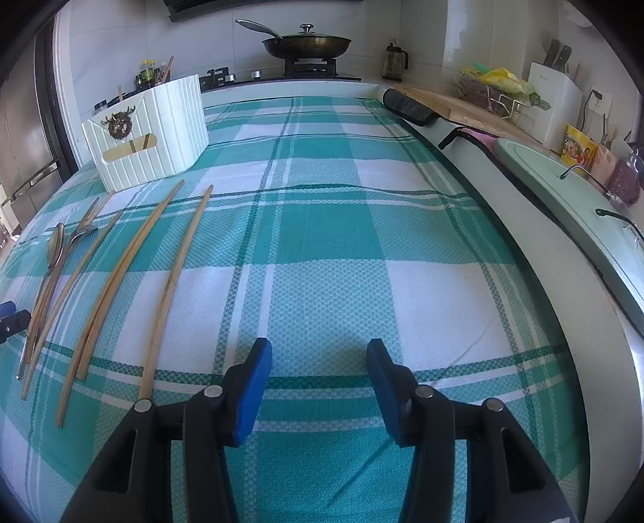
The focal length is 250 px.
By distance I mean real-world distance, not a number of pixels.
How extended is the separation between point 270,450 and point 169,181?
0.301 metres

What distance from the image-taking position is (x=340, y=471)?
8.4 centimetres

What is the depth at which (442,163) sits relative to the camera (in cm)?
26.0

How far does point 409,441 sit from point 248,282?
0.411ft

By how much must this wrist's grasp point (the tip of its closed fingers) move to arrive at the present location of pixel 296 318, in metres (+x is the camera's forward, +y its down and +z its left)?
(0.007, -0.014, 0.013)

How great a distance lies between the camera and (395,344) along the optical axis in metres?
0.125

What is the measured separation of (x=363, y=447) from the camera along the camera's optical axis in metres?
0.091

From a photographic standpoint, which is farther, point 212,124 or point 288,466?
point 212,124

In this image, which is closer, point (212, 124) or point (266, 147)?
point (266, 147)

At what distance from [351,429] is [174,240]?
186 mm

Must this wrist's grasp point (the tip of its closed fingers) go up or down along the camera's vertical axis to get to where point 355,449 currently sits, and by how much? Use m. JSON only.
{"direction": "down", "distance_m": 0.041}

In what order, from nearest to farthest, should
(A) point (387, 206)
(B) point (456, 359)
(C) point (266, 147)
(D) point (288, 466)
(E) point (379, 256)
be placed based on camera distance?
(D) point (288, 466)
(B) point (456, 359)
(E) point (379, 256)
(A) point (387, 206)
(C) point (266, 147)

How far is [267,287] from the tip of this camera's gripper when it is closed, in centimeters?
4.9

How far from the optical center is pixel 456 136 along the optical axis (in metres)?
0.219

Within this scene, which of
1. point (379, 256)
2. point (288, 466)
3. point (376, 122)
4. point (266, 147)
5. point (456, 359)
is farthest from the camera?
point (376, 122)

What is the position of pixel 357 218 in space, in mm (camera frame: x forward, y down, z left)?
(192, -48, -32)

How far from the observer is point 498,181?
165 mm

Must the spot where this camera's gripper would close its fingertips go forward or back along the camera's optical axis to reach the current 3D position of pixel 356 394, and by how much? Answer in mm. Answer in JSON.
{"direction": "back", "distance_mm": 21}

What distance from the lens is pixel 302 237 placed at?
0.584 feet

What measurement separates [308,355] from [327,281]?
0.162ft

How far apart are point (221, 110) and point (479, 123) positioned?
58.3 cm

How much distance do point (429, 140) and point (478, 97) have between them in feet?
1.381

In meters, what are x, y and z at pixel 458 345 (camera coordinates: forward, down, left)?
(0.122, 0.039, -0.081)

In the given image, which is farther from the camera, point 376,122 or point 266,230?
point 376,122

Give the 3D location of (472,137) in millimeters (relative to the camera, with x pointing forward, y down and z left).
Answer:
(191, -148, -163)

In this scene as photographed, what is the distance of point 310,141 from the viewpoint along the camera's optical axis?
0.305m

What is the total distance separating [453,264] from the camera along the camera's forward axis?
16.0 cm
